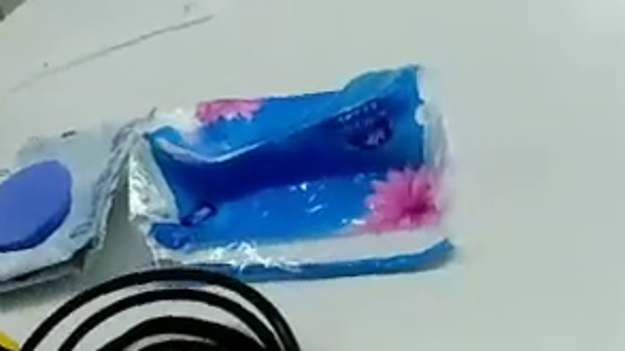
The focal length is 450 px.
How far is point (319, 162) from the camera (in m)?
0.19
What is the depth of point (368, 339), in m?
0.15
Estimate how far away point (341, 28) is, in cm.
28.5
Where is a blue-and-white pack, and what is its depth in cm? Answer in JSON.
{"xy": [305, 184], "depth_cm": 19.4}
